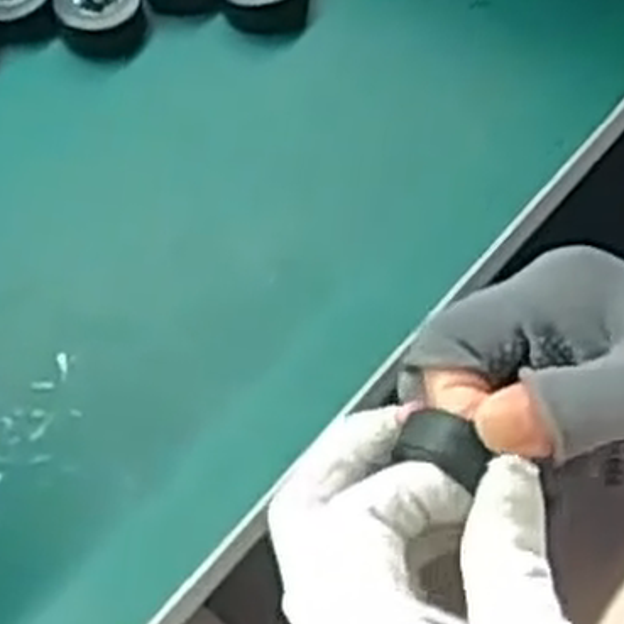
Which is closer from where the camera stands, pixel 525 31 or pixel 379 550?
pixel 379 550

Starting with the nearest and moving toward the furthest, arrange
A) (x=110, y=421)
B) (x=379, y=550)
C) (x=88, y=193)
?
(x=379, y=550) < (x=110, y=421) < (x=88, y=193)

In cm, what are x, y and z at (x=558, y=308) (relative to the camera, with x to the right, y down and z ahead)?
(7.6, -0.1, 41.2)

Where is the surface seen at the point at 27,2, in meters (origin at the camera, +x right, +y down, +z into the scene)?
(-0.123, -0.134, 0.568)

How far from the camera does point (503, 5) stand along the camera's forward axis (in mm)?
569

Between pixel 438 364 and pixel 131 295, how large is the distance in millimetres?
152

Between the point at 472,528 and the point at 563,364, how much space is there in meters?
0.06

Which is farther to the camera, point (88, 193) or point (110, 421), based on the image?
point (88, 193)

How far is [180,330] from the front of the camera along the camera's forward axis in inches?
19.71

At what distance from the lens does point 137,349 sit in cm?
49.6

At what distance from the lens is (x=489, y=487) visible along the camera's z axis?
38.2cm

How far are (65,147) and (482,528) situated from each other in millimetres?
259

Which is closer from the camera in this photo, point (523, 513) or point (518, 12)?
point (523, 513)

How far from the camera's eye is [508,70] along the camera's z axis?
0.55 m

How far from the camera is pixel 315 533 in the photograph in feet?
1.29

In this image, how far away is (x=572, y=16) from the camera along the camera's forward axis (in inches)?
22.01

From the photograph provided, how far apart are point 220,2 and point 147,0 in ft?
0.10

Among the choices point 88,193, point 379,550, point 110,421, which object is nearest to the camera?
point 379,550

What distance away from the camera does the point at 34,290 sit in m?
0.52

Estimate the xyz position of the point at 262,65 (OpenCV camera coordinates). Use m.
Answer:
(-0.021, -0.106, 0.565)

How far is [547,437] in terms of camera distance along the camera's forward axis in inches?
15.29

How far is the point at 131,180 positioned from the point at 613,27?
0.21 m

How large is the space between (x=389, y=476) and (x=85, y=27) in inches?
10.54
